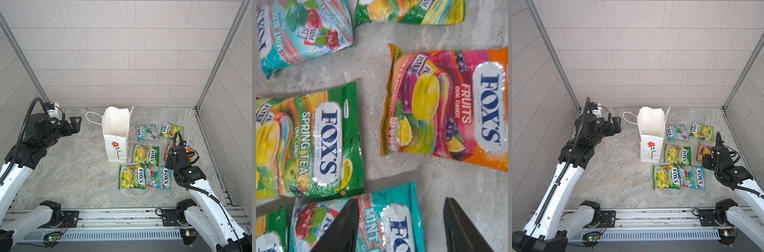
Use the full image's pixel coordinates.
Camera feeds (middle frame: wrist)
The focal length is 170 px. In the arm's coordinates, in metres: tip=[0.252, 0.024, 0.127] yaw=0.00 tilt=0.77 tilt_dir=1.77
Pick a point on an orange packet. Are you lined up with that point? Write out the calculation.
Orange packet: at (453, 109)
Where the gripper would land if it went straight down: (415, 186)
Gap right in the image ≈ 0.047 m
Gap up in the image ≈ 0.077 m
Image right, in the arm's axes = (cos(yaw), sin(yaw)) = (cos(0.00), sin(0.00)) = (1.000, 0.000)
Image up, in the arm's axes = (-sin(yaw), cos(yaw)) = (0.000, 1.000)
Move = gap right × image right + gap up × image up = 0.047 × (1.000, 0.000) + 0.077 × (0.000, 1.000) = (0.047, 0.077) m
New position = tip + move = (0.252, 0.024) + (0.047, 0.077) = (0.299, 0.101) m
Length of the move = √(0.047² + 0.077²) = 0.090 m
Lined up (within 0.02 m)? 0.090 ≥ 0.02, so no
